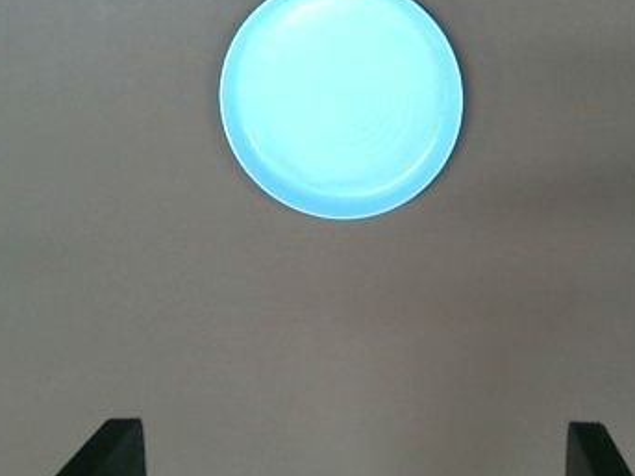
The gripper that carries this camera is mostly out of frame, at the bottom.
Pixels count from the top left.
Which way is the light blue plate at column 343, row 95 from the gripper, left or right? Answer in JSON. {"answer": "left"}
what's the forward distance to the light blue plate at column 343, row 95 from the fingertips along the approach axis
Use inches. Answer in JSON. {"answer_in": 16.0}
